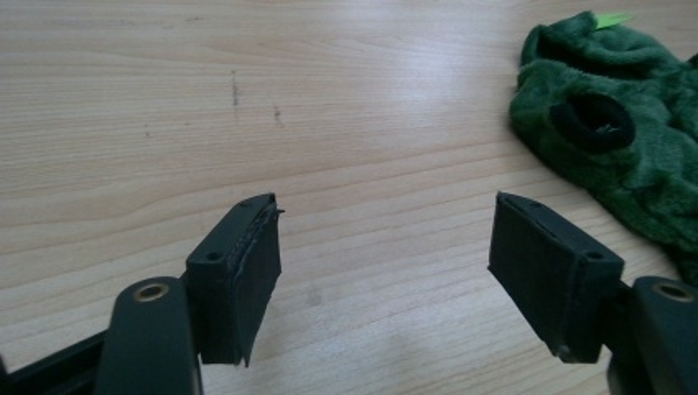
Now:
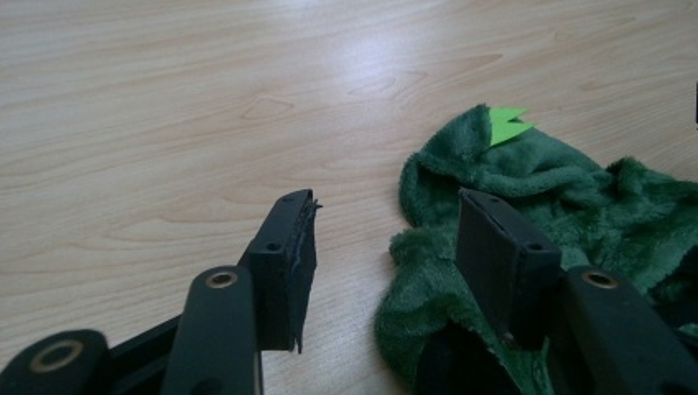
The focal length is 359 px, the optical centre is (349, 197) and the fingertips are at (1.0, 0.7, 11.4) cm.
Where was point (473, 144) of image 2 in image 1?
[582, 26]
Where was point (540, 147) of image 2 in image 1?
[635, 33]
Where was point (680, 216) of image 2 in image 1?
out of view
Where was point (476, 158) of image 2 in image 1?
[584, 34]
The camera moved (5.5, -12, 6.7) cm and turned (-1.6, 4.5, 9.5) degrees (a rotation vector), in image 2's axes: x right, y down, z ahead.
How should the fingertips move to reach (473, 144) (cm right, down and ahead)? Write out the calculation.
In image 1: (582, 26)
Lens distortion: small
Corrected for the turn = (582, 26) rotated by (1.6, -4.5, -9.5) degrees = (516, -12)
Parallax in y = -12 - 144 = -156 px
Pixels from centre = -12 - 197 = -209 px
Depth = (focal length * move down - pixels from centre * move ahead) / parallax = (359 * (-12) - (-209) * 6.7) / (-156) = (-4308 - (-1400.3)) / (-156) = -2907.7 / (-156) = 18.6 cm
Right of the camera = (x - centre x) * depth / focal length = (473 - 349) * 18.6 / 359 = 6.4 cm
Down from the camera = (y - centre y) * depth / focal length = (144 - 197) * 18.6 / 359 = -2.7 cm
Offset = (right, down, depth) - fingertips = (6.4, -2.7, 18.6) - (1.0, 0.7, 11.4) = (5.4, -3.4, 7.2) cm
Between the fingers? no
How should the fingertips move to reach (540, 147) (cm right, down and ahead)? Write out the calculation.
In image 1: (635, 33)
Lens distortion: small
Corrected for the turn = (635, 33) rotated by (1.6, -4.5, -9.5) degrees = (566, -11)
Parallax in y = -11 - 147 = -158 px
Pixels from centre = -11 - 197 = -208 px
Depth = (focal length * move down - pixels from centre * move ahead) / parallax = (359 * (-12) - (-208) * 6.7) / (-158) = (-4308 - (-1393.6)) / (-158) = -2914.4 / (-158) = 18.4 cm
Right of the camera: about 9.9 cm
Down from the camera: about -2.6 cm
Offset = (right, down, depth) - fingertips = (9.9, -2.6, 18.4) - (1.0, 0.7, 11.4) = (8.9, -3.3, 7.0) cm
Between the fingers? no
